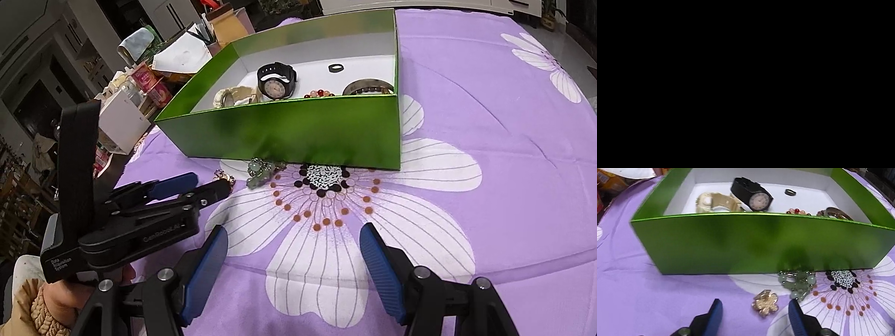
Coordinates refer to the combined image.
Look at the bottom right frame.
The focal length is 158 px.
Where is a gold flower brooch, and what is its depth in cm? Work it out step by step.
Position in the image: (765, 303)
Opposite edges: (756, 310), (777, 295)
Apparent span = √((777 − 756)² + (310 − 295)²) = 26 px
Actual span ≈ 2.2 cm
Distance from the camera = focal length × actual span / apparent span = 158 × 2.2 / 26 = 13.4 cm
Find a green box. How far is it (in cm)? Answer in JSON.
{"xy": [749, 243], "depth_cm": 12.0}
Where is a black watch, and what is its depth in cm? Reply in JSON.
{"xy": [753, 195], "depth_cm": 19.4}
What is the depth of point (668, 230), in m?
0.101
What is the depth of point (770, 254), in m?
0.133
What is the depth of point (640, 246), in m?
0.164
